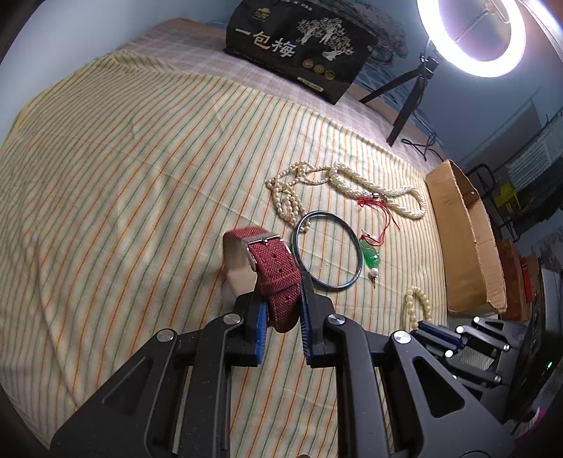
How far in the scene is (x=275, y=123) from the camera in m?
0.229

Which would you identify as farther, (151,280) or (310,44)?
(310,44)

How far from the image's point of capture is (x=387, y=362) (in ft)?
0.198

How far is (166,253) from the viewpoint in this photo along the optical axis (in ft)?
0.424

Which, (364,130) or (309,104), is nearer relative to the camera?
(309,104)

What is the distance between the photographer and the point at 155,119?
6.58 inches

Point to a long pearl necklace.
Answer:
[352, 183]

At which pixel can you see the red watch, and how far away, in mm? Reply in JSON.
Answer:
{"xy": [271, 268], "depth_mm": 92}

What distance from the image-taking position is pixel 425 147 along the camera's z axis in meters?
0.449

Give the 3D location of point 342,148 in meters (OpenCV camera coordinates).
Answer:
(0.078, -0.094, 0.260)

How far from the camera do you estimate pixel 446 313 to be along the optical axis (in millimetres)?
211

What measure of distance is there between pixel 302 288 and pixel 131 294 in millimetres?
106

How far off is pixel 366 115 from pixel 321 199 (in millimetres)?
279

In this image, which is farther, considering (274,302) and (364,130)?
(364,130)

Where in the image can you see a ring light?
[482, 39]

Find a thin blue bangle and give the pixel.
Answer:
(329,250)

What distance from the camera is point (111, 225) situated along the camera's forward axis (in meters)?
0.118

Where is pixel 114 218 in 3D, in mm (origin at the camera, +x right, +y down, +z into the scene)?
(-119, -3, 120)

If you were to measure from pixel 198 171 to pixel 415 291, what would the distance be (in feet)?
0.824

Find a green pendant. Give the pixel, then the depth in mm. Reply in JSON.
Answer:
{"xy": [371, 259], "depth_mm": 194}

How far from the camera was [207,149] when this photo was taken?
0.177m

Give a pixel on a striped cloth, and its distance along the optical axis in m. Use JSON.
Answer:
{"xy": [141, 183], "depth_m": 0.139}

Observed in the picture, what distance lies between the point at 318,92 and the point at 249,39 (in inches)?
6.02
